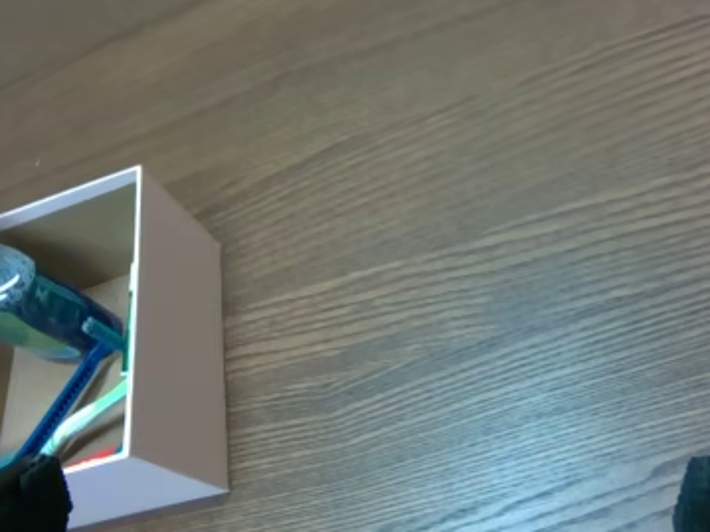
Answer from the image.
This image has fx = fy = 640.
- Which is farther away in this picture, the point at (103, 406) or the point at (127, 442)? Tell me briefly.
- Farther: the point at (103, 406)
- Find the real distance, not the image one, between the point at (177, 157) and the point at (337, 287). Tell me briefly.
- Around 21.3 cm.
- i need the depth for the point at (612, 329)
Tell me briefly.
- About 36.8 cm.
